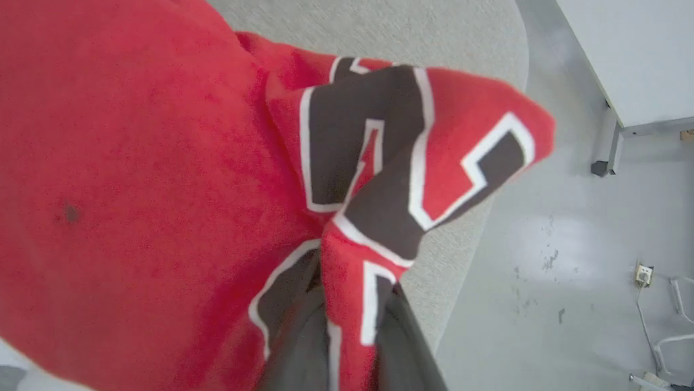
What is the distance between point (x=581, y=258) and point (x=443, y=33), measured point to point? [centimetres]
114.3 centimetres.
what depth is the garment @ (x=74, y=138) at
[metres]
0.100 metres.
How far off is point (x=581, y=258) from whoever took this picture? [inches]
43.6 inches.
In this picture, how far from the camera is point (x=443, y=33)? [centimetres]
27.1 centimetres.
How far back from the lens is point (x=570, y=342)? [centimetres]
105.8 centimetres.
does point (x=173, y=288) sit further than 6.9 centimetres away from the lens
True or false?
True.
